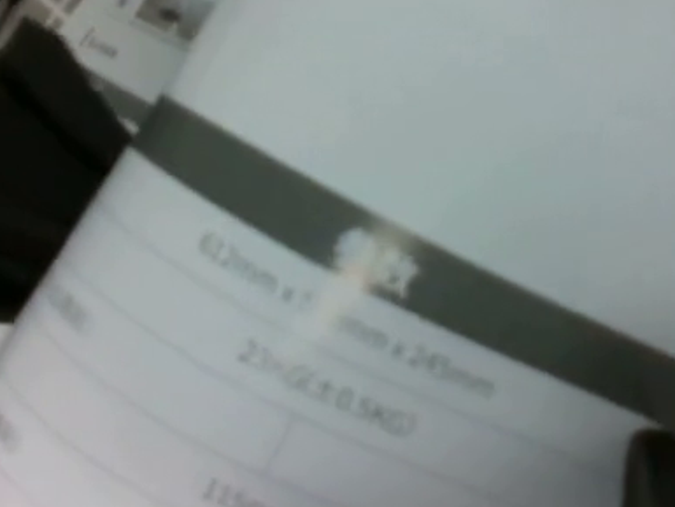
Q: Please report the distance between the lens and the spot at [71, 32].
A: About 35.4 cm.
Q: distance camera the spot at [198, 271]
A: 12.7 cm from the camera.
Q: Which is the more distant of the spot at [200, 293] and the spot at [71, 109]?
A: The spot at [71, 109] is further away.
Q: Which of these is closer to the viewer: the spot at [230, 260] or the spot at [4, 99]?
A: The spot at [230, 260] is nearer.
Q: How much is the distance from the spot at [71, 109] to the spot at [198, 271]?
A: ~10.2 cm
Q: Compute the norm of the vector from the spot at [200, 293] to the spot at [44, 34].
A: Roughly 11.8 cm.
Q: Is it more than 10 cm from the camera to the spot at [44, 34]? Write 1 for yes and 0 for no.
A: 1
